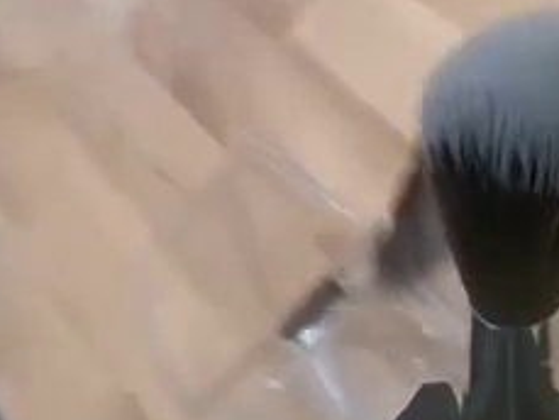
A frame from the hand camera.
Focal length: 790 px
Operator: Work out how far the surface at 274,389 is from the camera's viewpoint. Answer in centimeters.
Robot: 28.2 centimeters.
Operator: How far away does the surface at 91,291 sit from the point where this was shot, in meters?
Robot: 0.347 meters.
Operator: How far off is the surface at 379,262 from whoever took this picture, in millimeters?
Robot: 275 millimeters.
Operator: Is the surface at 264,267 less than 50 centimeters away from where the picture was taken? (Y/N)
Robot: Y.
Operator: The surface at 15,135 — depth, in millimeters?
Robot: 407 millimeters.
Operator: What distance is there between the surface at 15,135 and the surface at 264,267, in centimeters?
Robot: 16.7 centimeters.
